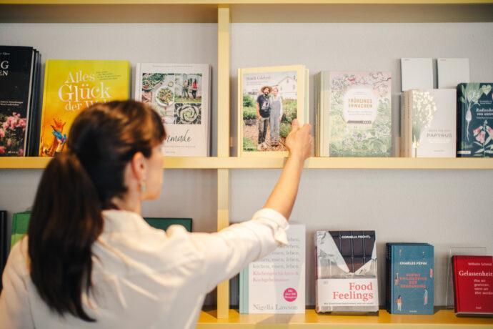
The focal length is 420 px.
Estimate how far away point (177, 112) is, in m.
1.574
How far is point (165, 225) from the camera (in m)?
1.555
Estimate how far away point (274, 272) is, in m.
1.496
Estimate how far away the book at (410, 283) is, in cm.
150.4
